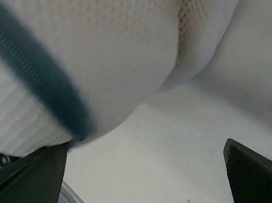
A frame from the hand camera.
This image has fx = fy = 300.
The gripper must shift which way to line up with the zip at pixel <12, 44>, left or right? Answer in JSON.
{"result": "left"}
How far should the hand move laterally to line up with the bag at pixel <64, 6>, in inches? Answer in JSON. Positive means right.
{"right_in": -0.9}
